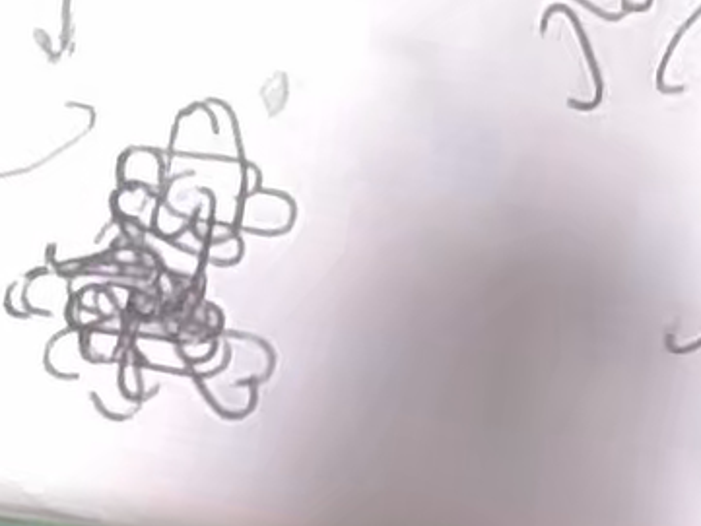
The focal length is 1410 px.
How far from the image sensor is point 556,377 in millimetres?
417

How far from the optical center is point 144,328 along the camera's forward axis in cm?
43.9

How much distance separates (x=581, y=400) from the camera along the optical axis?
415mm

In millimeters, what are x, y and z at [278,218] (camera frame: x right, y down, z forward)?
(-21, -14, 439)

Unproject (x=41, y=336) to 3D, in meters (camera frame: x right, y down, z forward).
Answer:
(-0.090, 0.021, 0.444)

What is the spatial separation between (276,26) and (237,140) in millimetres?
37

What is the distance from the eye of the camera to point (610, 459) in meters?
0.411

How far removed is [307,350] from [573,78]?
11.5cm

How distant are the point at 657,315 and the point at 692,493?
0.053 m

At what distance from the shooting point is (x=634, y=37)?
42.9cm

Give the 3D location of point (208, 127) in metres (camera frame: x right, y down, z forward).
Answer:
(-0.043, -0.042, 0.446)

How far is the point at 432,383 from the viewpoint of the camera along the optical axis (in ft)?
1.388

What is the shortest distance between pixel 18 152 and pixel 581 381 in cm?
18.5

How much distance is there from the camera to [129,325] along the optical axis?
0.441 m

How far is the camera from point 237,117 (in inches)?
17.48

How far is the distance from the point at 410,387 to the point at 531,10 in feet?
0.399

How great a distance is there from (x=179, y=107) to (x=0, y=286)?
0.074 m

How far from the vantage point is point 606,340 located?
417mm
